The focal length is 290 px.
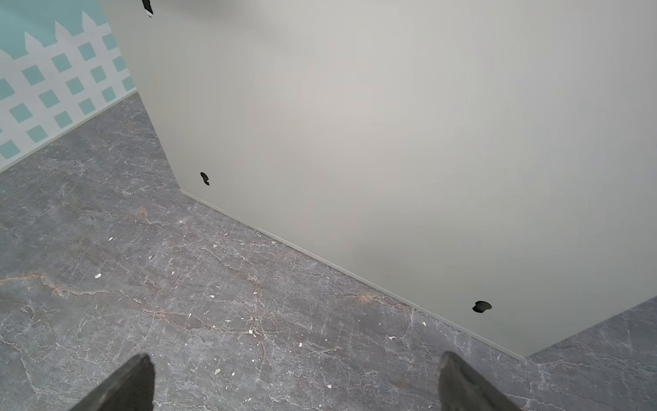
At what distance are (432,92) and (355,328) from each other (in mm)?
276

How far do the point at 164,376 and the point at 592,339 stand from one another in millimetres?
517

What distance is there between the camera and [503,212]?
24.4cm

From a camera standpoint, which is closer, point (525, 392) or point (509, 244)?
point (509, 244)

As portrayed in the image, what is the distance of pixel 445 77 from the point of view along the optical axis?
0.195m

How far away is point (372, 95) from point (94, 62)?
75.1 cm

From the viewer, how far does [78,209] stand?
1.452 feet

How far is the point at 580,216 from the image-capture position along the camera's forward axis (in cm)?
22.1

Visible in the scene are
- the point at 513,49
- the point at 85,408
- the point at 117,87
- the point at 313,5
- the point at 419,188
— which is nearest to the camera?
the point at 85,408

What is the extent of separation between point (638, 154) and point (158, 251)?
49.3cm

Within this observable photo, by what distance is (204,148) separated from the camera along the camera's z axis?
0.361 meters

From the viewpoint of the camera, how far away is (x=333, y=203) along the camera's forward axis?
32.3 cm

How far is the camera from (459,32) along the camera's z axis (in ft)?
0.579

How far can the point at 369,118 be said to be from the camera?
23.5 centimetres

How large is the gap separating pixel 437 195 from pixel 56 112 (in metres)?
0.808

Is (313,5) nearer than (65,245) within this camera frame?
Yes

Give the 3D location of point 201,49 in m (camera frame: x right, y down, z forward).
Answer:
(-0.119, -0.136, 0.259)

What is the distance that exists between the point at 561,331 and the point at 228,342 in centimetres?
35.1

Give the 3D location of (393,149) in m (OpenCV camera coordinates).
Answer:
(0.051, -0.043, 0.246)

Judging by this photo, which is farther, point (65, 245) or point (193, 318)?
point (65, 245)

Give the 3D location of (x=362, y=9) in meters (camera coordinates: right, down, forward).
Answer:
(0.020, -0.115, 0.187)

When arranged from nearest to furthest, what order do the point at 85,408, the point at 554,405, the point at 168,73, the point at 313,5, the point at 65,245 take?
the point at 85,408
the point at 313,5
the point at 168,73
the point at 554,405
the point at 65,245

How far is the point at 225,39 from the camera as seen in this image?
0.241 meters
